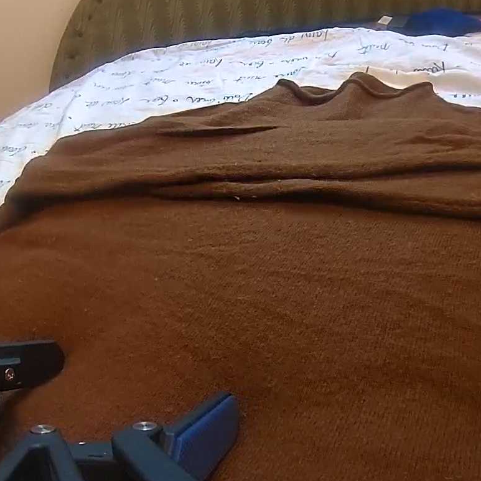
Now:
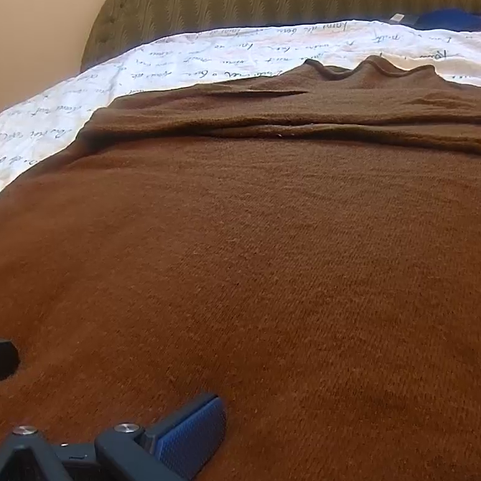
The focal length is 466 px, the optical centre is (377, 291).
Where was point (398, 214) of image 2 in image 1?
[399, 355]
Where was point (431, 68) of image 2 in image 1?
[428, 85]
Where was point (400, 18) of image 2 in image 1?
[387, 21]
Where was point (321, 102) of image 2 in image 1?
[294, 141]
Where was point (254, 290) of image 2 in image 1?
out of view
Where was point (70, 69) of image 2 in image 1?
[36, 89]
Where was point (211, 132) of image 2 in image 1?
[155, 193]
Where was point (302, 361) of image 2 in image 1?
out of view
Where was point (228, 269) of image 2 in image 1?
hidden
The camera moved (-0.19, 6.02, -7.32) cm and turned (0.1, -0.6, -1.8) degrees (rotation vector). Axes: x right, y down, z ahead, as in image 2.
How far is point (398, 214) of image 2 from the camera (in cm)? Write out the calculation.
Match in image 1: (399, 355)
Lens distortion: small
Without the rotation = (399, 355) rotated by (-0.1, 0.6, 1.8) degrees = (402, 357)
Parallax in y = 357 - 214 = 143 px
Pixels from centre = 357 - 291 = 66 px
Depth = (focal length · move down - pixels from centre · move ahead) / parallax = (466 · 6.02 - 66 · (-7.32)) / 143 = (2805.32 - (-483.12)) / 143 = 3288.44 / 143 = 23.0 cm
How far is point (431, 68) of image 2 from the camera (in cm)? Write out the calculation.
Match in image 1: (428, 85)
Lens distortion: too large to triangulate
Depth ≈ 47.2 cm
